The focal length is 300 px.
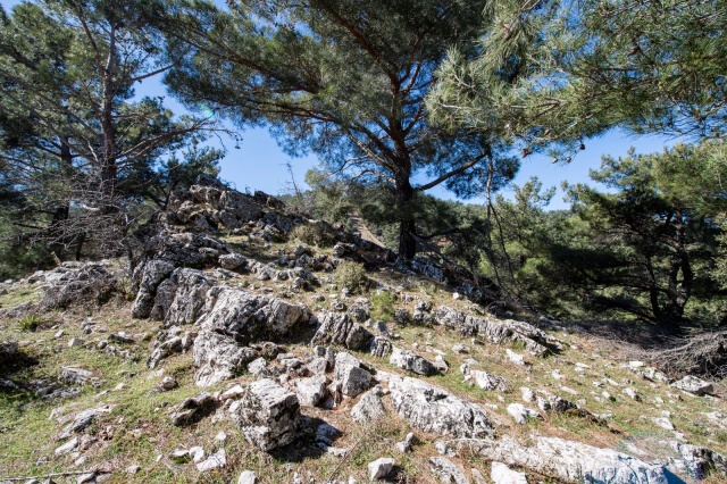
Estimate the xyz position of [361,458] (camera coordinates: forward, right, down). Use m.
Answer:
(2.28, -0.01, 1.66)

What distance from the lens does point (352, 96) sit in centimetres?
620

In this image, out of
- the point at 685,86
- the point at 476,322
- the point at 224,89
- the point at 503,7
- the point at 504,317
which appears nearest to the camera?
the point at 685,86

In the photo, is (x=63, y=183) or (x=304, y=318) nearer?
(x=304, y=318)

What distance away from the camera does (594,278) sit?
10.3m

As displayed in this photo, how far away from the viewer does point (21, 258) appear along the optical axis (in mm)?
8906

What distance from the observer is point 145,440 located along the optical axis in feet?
7.93

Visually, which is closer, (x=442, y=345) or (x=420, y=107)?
(x=442, y=345)

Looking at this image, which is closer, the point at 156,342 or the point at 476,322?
the point at 156,342

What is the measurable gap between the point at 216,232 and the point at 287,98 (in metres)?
4.44

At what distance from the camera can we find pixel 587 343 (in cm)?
564

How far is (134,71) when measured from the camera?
785 centimetres

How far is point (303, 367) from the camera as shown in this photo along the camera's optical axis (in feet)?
11.3

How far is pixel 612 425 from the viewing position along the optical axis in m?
3.11

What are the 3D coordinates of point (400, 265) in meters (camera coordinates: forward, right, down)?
(8.06, 1.00, 0.63)

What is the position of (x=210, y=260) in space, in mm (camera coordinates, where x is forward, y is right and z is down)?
(5961, -3070, 377)

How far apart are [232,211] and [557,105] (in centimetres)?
767

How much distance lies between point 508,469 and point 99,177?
8.56 metres

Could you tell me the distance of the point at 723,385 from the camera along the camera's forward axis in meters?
4.36

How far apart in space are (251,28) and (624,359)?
10.7 m

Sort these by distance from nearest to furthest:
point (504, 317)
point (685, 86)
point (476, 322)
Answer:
point (685, 86)
point (476, 322)
point (504, 317)

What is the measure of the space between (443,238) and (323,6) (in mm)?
7533

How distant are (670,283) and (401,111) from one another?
10.8 metres
